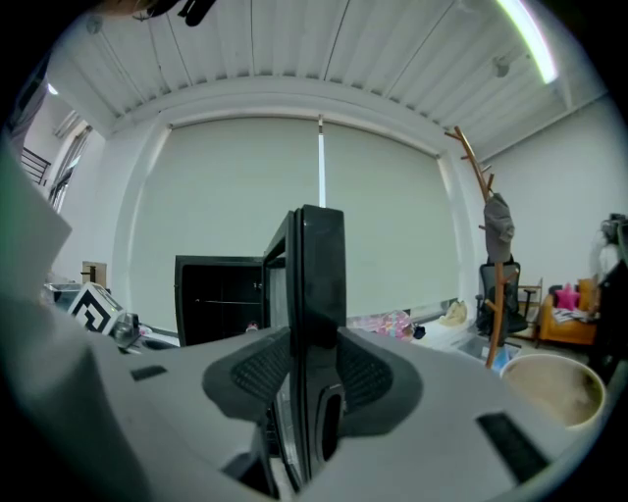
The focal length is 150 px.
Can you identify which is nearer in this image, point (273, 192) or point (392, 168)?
point (273, 192)

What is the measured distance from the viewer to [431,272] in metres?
1.334

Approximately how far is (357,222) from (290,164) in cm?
77.4

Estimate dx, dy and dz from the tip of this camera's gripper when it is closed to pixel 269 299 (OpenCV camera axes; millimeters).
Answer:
(-130, 86, 317)

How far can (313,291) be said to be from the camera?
0.105m

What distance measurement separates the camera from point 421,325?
1.315 metres

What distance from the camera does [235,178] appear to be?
42.62 inches

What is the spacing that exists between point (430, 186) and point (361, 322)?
177.2cm

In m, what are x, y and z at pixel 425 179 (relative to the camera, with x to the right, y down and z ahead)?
(1.355, -0.904, 1.469)

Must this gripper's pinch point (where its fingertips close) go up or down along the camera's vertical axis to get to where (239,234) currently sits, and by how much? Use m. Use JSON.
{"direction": "up", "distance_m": 0.193}

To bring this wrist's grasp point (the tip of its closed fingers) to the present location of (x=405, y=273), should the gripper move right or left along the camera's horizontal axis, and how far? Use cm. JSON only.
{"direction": "right", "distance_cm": 86.3}

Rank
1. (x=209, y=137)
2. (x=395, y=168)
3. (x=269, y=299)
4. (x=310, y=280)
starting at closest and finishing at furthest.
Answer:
(x=310, y=280)
(x=269, y=299)
(x=209, y=137)
(x=395, y=168)

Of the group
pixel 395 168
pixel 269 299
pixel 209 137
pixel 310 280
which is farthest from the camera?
pixel 395 168

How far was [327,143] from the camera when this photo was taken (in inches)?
49.90

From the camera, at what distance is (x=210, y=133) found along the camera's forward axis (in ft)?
3.523

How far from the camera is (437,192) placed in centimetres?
148.9

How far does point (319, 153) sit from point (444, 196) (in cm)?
170.8

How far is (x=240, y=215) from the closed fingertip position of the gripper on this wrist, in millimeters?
1171

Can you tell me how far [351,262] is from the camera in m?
1.182

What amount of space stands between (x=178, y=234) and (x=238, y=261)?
1029mm

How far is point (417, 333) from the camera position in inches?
40.87

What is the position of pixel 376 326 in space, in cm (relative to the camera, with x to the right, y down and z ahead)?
(52.9, 63.8, 115.4)

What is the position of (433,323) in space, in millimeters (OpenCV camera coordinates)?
(1311, 776, 1301)

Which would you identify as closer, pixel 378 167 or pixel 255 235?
pixel 255 235

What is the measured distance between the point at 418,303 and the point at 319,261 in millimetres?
1636

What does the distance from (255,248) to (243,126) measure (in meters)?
1.272

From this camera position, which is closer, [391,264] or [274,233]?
[274,233]
